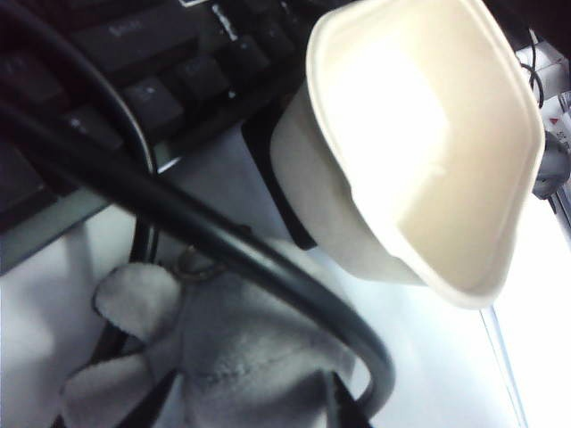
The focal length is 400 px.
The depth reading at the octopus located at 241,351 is 3.4 inches.
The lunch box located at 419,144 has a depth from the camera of 9.3 inches.
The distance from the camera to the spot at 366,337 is 3.4 inches.
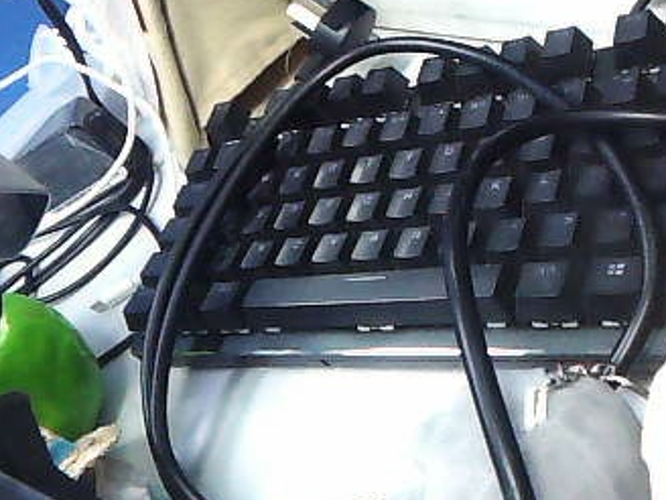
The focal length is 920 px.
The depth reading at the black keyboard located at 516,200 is 12.7 inches.
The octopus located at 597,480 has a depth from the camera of 8.6 inches.
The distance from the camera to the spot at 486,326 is 12.4 inches.
